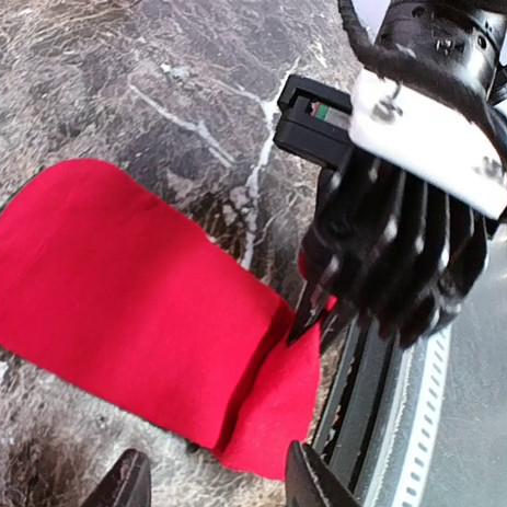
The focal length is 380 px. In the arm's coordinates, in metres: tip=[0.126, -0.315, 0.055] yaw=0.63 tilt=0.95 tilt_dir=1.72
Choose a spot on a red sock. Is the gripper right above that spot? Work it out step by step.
Red sock: pixel (93, 279)
Spot straight below the gripper: (148, 445)
Gap right in the picture ≈ -0.026 m
Gap up in the picture ≈ 0.060 m
Picture right, in the arm's axes = (cos(yaw), sin(yaw)) = (cos(0.63), sin(0.63)) = (0.808, 0.589)
Picture up, in the arm's axes = (-sin(yaw), cos(yaw)) = (-0.589, 0.808)
Move = gap right × picture right + gap up × picture up = -0.026 × (0.808, 0.589) + 0.060 × (-0.589, 0.808) = (-0.056, 0.033) m
New position = tip + move = (0.126, -0.315) + (-0.056, 0.033) = (0.070, -0.282) m
Distance to move = √((-0.056)² + 0.033²) = 0.065 m
Lined up (within 0.02 m)? 0.065 ≥ 0.02, so no
